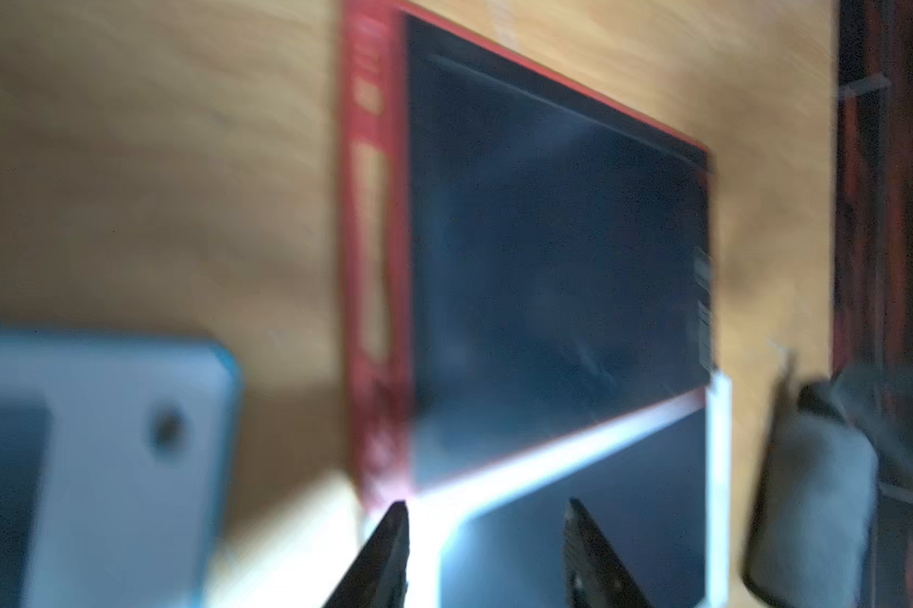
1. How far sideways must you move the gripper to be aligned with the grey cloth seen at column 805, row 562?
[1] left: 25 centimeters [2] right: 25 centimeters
[2]
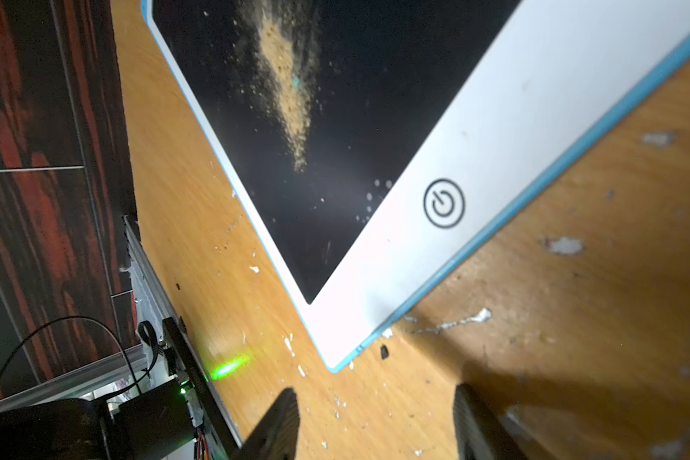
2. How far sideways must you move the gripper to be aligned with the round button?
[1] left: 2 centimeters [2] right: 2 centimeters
[2]
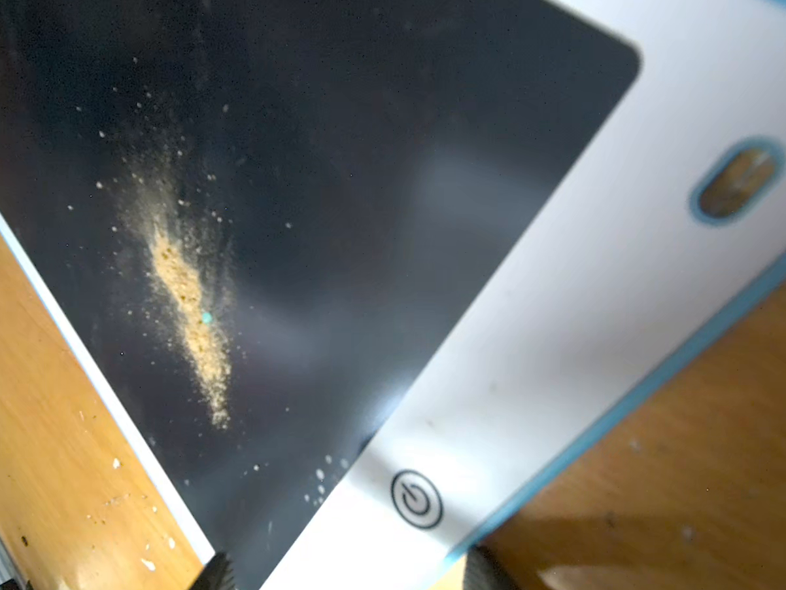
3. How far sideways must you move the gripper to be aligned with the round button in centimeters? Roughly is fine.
Right: 2 centimeters
